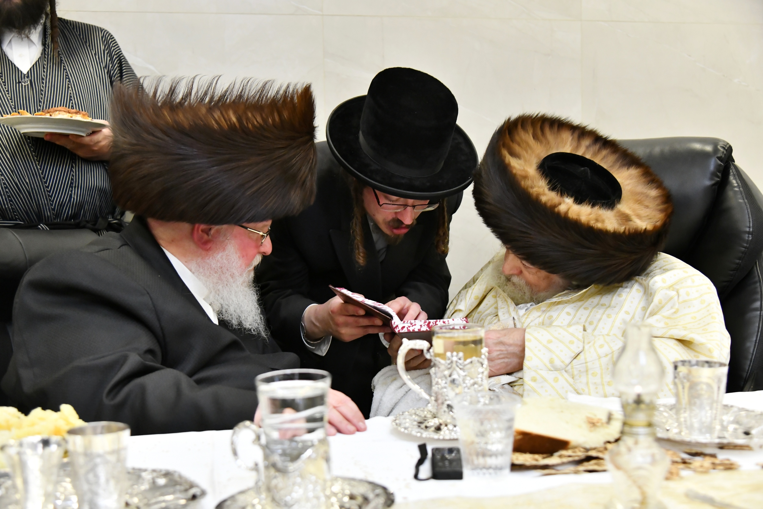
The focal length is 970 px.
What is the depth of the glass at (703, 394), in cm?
126.3
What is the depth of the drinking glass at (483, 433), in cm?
115.0
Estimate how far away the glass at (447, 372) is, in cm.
137.0
